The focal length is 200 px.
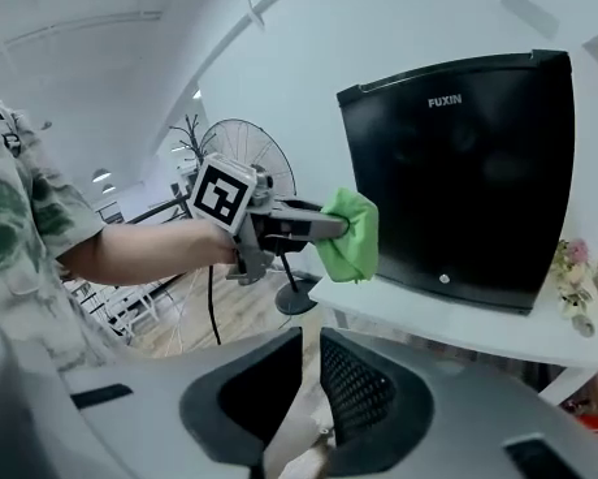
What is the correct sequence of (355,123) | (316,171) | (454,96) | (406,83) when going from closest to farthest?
1. (454,96)
2. (406,83)
3. (355,123)
4. (316,171)

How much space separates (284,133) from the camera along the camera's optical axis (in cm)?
118.8

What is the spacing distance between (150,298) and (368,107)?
2.82 meters

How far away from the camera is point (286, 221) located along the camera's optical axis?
9.07 inches

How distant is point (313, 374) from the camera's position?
1.03m

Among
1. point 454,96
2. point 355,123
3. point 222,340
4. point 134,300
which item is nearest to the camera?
point 454,96

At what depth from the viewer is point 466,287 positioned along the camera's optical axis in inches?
12.81

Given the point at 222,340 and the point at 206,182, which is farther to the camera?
the point at 222,340

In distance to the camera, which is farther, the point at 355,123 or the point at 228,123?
the point at 228,123

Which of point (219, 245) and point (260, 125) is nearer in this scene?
point (219, 245)

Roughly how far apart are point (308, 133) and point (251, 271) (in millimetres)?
1060

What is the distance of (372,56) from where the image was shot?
658 millimetres

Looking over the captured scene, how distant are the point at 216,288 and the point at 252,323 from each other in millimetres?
848

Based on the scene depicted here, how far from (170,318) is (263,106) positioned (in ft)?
7.09

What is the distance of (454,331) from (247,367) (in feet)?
1.46

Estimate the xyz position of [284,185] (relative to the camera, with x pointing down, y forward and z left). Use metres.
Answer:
(-0.397, 1.414, 0.112)

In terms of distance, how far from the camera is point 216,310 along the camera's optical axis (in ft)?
5.92

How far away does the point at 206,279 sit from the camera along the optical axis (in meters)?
2.38

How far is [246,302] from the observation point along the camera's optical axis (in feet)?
5.89

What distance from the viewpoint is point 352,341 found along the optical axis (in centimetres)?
8.6

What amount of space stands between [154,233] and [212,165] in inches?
5.26

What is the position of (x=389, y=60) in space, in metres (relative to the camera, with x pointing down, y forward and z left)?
(-0.792, 0.627, -0.384)

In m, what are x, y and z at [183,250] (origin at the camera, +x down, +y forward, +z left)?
(0.015, 0.246, 0.155)
